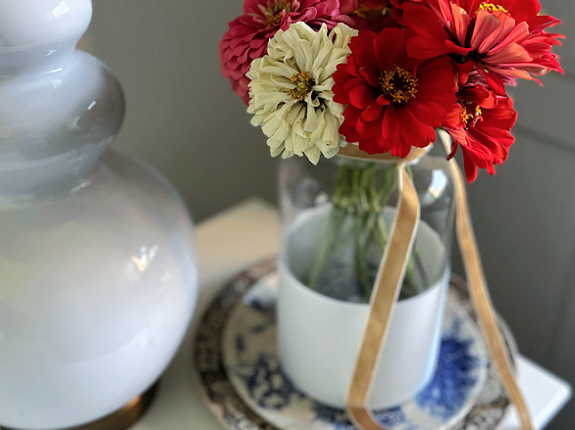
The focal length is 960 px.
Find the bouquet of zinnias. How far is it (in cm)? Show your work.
Location: (385, 53)
Opposite edges: (223, 41), (558, 65)
Size in the image = sqrt((558 - 223)^2 + (65 - 41)^2) = 336 px
Physical size ≈ 22.8 cm
Distance from the camera = focal length * physical size / size in the image = 960 * 22.8 / 336 = 65.1 cm
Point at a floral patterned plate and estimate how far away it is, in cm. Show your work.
Location: (277, 389)
Opposite edges: (197, 365), (500, 421)
Size in the image = sqrt((500 - 197)^2 + (421 - 365)^2) = 308 px
Physical size ≈ 27.4 cm
Distance from the camera = focal length * physical size / size in the image = 960 * 27.4 / 308 = 85.4 cm
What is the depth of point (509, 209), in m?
1.09
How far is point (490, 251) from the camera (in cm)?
113.9
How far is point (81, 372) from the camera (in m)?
0.72
